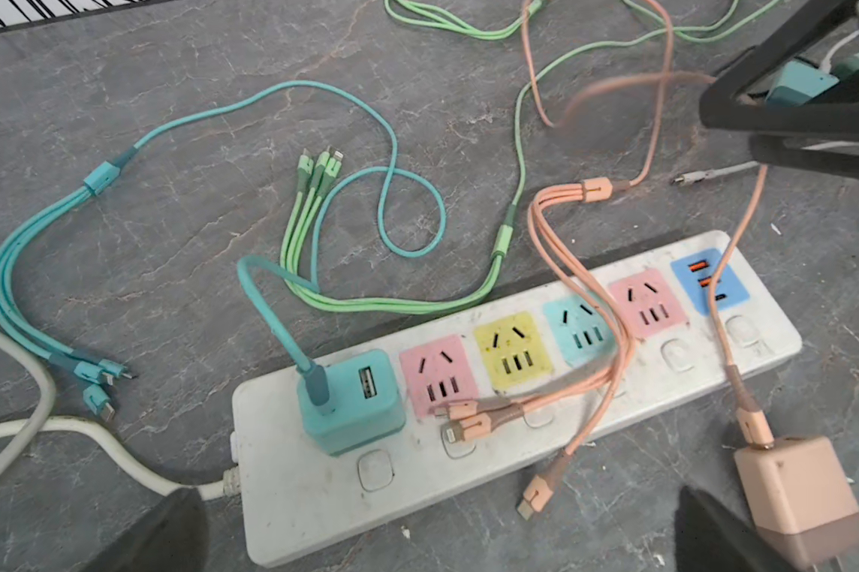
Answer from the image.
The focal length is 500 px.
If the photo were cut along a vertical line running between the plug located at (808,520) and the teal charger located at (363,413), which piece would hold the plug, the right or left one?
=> right
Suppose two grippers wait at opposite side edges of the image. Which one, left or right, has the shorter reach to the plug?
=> right
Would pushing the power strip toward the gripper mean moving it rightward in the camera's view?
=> yes
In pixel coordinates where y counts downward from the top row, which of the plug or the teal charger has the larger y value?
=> the plug
